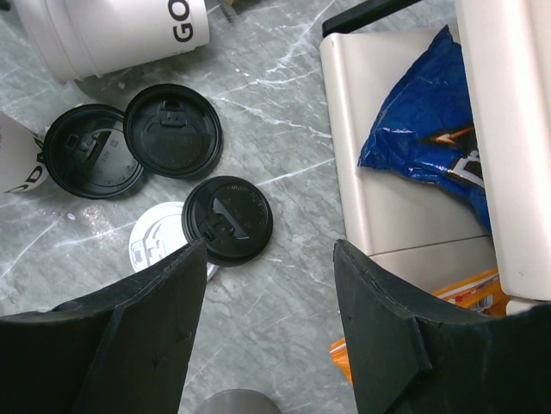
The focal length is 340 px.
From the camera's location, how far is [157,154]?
330mm

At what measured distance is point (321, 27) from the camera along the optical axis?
14.09 inches

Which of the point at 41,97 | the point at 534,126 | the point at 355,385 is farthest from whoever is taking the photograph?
the point at 41,97

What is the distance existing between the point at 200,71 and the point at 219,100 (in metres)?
0.037

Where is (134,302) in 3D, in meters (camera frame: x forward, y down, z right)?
(0.080, 0.023, -0.035)

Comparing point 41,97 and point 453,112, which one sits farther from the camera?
point 41,97

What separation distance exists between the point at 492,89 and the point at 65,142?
0.356 metres

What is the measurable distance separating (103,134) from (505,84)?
1.099ft

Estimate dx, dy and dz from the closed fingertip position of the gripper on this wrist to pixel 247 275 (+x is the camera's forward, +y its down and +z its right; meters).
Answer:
(0.202, 0.054, -0.030)

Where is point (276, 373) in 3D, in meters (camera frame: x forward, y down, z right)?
(0.348, 0.173, -0.005)

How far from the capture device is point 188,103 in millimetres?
341

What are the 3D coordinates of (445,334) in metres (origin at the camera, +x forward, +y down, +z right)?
(0.049, 0.019, 0.024)

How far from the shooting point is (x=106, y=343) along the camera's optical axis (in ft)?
0.217

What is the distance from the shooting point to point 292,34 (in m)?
0.374

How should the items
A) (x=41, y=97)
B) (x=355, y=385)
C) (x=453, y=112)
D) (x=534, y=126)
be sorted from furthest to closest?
(x=41, y=97)
(x=453, y=112)
(x=534, y=126)
(x=355, y=385)

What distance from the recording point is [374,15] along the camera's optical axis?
13.12 inches

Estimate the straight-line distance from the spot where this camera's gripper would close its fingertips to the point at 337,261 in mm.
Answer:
30

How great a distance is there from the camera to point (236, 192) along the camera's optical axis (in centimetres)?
33.1

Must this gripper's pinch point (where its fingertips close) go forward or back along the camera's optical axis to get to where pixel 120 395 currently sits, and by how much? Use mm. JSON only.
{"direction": "back", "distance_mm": 75}

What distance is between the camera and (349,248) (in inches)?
5.13

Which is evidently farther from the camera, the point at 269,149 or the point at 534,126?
the point at 269,149

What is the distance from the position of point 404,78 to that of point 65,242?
1.219ft

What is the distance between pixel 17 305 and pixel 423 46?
484 millimetres

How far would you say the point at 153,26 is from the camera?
29.7cm

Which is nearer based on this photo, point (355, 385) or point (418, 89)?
point (355, 385)

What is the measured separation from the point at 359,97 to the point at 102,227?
29.0cm

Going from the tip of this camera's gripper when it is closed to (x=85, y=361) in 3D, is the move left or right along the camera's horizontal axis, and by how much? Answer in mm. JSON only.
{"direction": "left", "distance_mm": 30}
